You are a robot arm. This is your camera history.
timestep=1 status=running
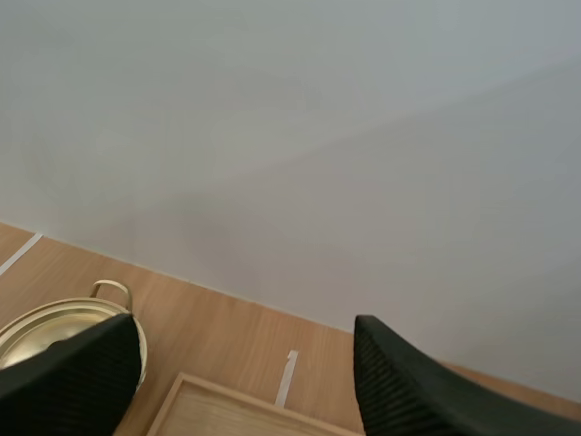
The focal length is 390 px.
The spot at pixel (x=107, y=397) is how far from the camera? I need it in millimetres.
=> Approximately 96 mm.
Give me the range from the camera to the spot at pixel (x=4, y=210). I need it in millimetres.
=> Approximately 611 mm.
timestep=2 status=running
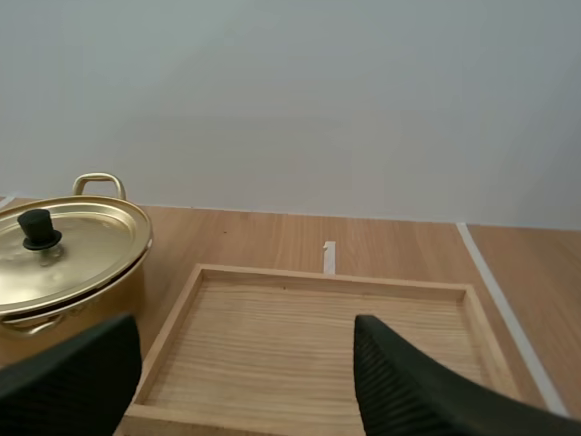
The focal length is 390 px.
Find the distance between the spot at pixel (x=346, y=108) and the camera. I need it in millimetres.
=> Approximately 430 mm.
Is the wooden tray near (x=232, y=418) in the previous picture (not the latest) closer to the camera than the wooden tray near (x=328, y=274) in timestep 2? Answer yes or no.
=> No.
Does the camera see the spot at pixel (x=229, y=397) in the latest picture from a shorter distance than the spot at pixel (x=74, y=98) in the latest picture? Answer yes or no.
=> Yes.
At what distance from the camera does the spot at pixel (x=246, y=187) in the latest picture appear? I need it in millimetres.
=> Approximately 495 mm.
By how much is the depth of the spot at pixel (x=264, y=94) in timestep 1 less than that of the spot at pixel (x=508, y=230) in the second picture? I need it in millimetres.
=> 104 mm.
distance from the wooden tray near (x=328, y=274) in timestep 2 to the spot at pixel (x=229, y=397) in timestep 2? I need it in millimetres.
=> Approximately 143 mm.
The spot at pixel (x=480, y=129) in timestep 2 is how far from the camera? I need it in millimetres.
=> Approximately 427 mm.
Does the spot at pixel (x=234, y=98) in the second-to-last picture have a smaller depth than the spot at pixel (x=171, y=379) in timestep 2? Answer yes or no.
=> No.
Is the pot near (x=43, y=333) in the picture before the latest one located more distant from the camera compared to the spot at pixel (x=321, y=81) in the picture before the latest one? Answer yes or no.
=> Yes.
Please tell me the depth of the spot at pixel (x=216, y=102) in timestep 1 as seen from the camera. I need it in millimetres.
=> Approximately 390 mm.
